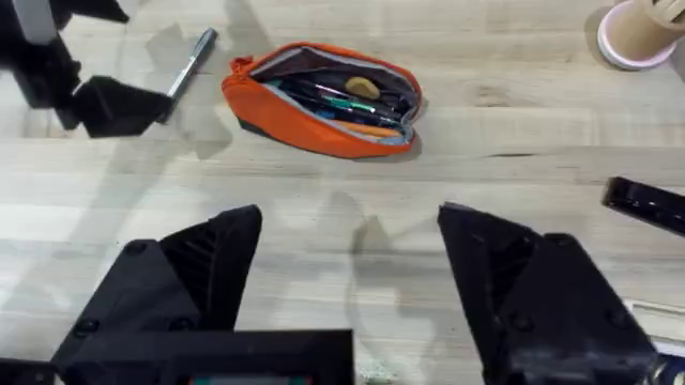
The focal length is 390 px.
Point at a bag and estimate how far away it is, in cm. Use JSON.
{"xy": [321, 102], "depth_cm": 45.4}
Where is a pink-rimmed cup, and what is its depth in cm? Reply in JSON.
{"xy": [634, 32], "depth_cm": 40.6}
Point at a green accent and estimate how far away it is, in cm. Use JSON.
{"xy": [345, 104], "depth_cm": 44.9}
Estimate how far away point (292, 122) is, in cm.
42.9
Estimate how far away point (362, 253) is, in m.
0.46
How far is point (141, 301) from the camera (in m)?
0.12
